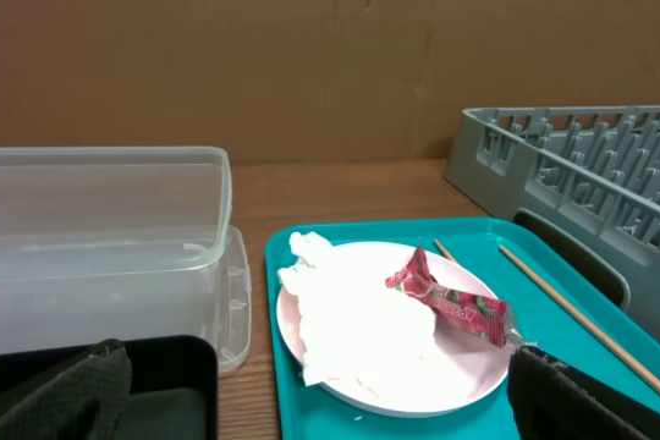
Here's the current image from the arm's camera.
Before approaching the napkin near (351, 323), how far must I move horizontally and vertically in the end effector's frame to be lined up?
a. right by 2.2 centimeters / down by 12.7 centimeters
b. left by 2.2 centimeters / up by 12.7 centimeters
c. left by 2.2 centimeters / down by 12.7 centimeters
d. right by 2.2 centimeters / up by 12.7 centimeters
a.
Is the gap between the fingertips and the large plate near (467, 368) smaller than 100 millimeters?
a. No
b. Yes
a.
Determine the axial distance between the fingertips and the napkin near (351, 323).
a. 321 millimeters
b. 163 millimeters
b.
